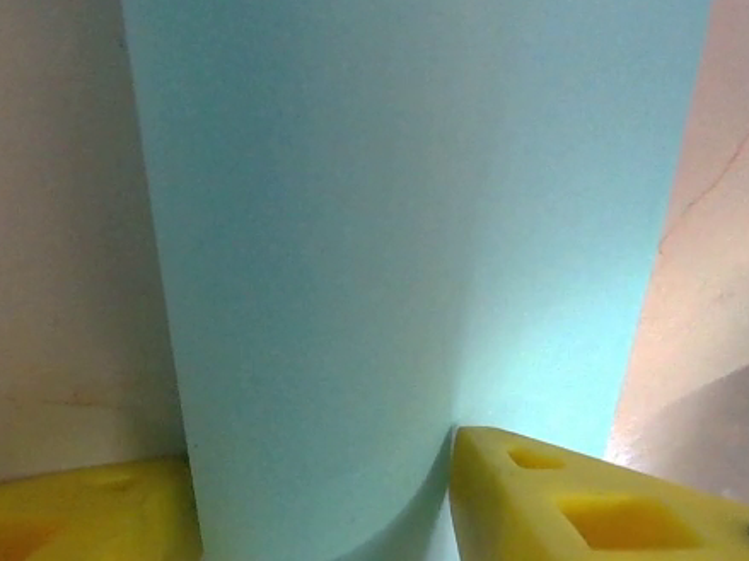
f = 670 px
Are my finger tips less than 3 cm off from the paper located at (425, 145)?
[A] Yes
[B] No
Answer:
B
